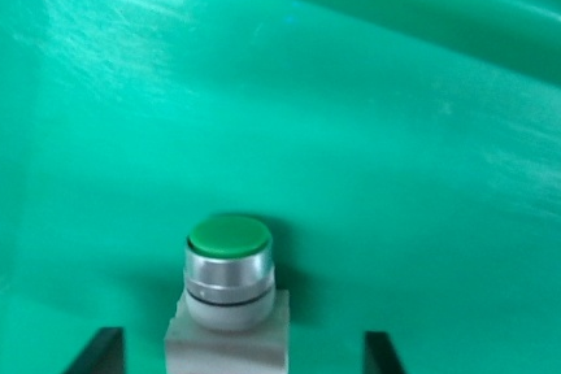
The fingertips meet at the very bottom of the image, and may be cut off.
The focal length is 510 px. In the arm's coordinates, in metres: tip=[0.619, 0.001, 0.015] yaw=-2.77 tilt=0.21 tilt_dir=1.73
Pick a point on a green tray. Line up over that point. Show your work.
Green tray: at (111, 52)
Where the gripper would land: (243, 368)
Offset right in the image ≈ -0.037 m
Offset up in the image ≈ 0.100 m
Image right, in the arm's axes = (cos(yaw), sin(yaw)) = (cos(-2.77), sin(-2.77)) = (-0.932, -0.363)
Image up, in the arm's axes = (-sin(yaw), cos(yaw)) = (0.363, -0.932)
Move = offset right * image right + offset up * image up = -0.037 * (-0.932, -0.363) + 0.100 * (0.363, -0.932) = (0.071, -0.080) m
New position = tip + move = (0.619, 0.001) + (0.071, -0.080) = (0.690, -0.079) m
Length of the move = sqrt(0.071^2 + (-0.080)^2) = 0.107 m
Lined up before the move (within 0.02 m)? 0.107 >= 0.02, so no
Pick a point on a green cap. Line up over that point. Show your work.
Green cap: at (221, 236)
Where the gripper would land: (243, 368)
Offset right in the image ≈ -0.005 m
Offset up in the image ≈ 0.045 m
Image right, in the arm's axes = (cos(yaw), sin(yaw)) = (cos(-2.77), sin(-2.77)) = (-0.932, -0.363)
Image up, in the arm's axes = (-sin(yaw), cos(yaw)) = (0.363, -0.932)
Move = offset right * image right + offset up * image up = -0.005 * (-0.932, -0.363) + 0.045 * (0.363, -0.932) = (0.021, -0.040) m
New position = tip + move = (0.619, 0.001) + (0.021, -0.040) = (0.640, -0.039) m
Length of the move = sqrt(0.021^2 + (-0.040)^2) = 0.045 m
Lined up before the move (within 0.02 m)? 0.045 >= 0.02, so no
